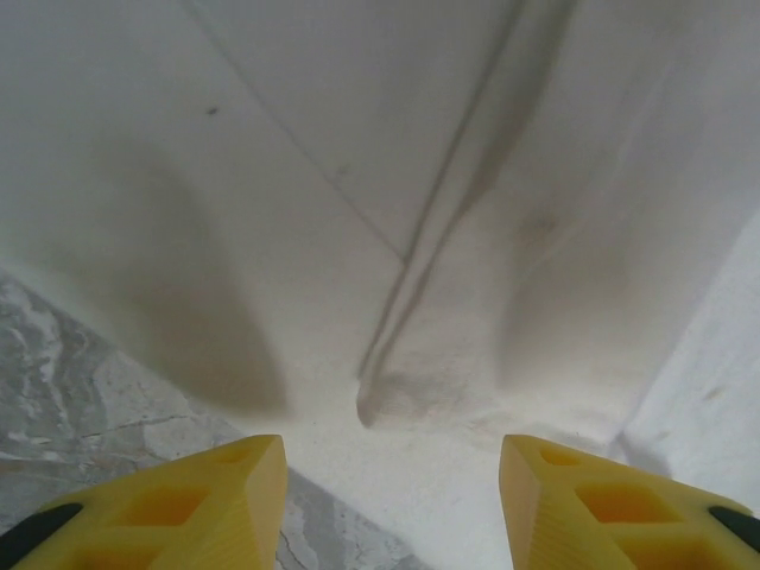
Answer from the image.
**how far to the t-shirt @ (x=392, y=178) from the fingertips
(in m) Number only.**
0.055

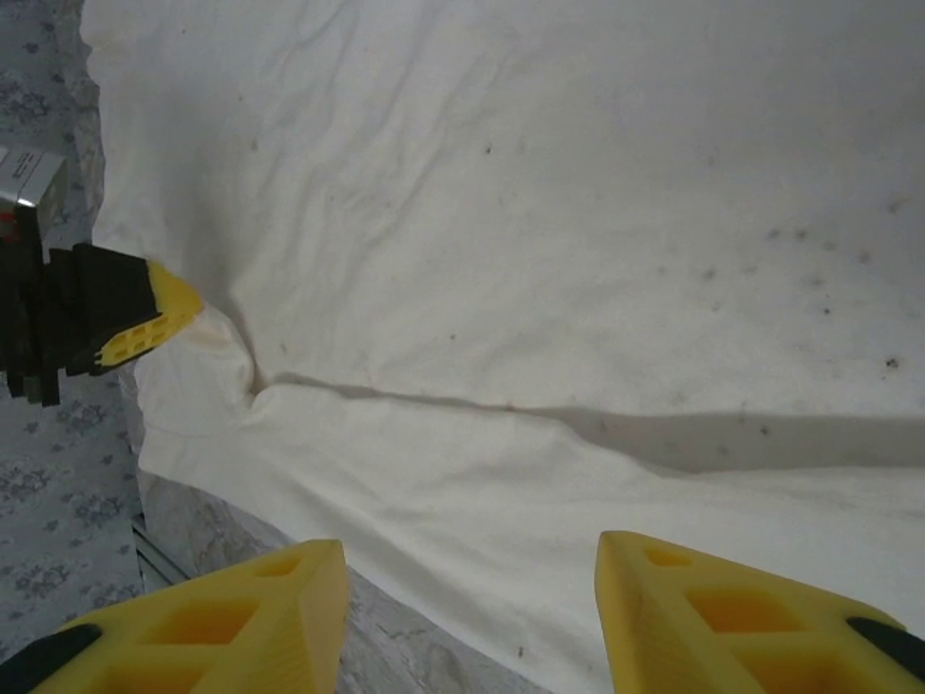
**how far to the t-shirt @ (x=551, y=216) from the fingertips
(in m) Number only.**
0.131

